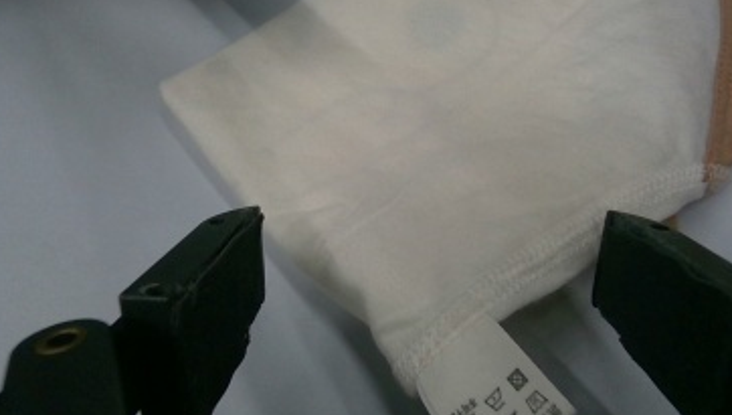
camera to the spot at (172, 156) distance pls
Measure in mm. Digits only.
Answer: 154
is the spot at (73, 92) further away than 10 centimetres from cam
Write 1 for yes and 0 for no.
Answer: 1
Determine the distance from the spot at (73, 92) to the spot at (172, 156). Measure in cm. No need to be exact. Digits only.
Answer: 6
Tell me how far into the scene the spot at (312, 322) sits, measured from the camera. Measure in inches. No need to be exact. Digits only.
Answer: 5
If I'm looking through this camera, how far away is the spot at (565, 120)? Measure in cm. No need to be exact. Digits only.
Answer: 12
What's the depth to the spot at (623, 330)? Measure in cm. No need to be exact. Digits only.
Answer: 8
